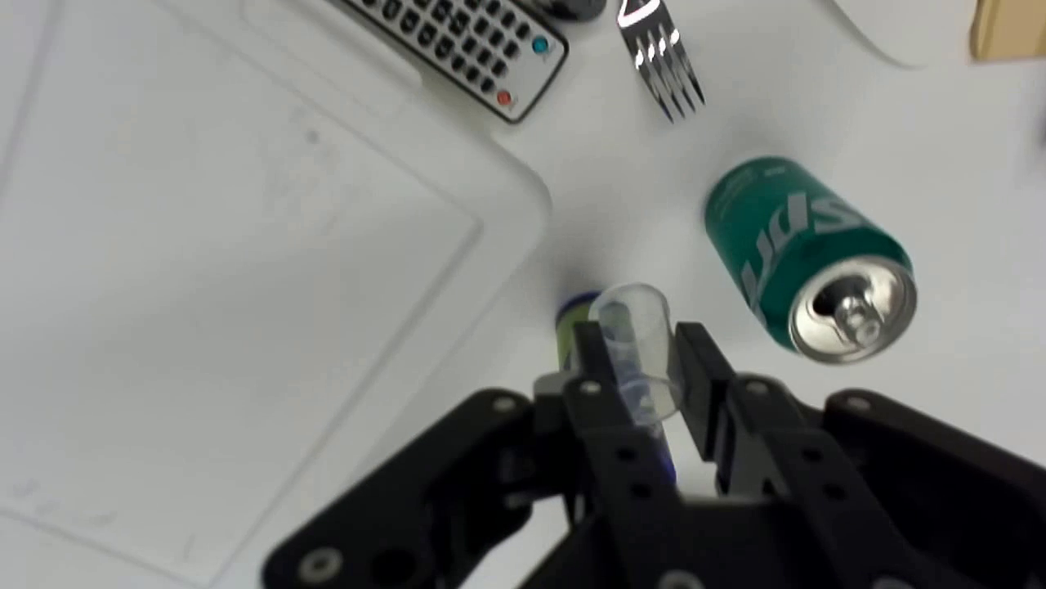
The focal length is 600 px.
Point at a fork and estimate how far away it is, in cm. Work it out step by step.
Position in the image: (663, 74)
Opposite edges: (635, 66), (682, 46)
Size in pixels = sqrt((682 - 635)^2 + (66 - 46)^2) = 51 px
Physical size ≈ 2.5 cm
Depth = focal length * physical size / size in pixels = 600 * 2.5 / 51 = 29.4 cm
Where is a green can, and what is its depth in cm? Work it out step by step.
Position in the image: (819, 267)
Opposite edges: (760, 321), (850, 206)
Size in pixels = sqrt((850 - 760)^2 + (321 - 206)^2) = 146 px
Physical size ≈ 6.3 cm
Depth = focal length * physical size / size in pixels = 600 * 6.3 / 146 = 25.9 cm
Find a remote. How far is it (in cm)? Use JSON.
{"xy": [480, 39], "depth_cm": 28.8}
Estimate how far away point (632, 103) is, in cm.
32.2
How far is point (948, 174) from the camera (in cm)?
34.6
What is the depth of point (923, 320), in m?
0.395
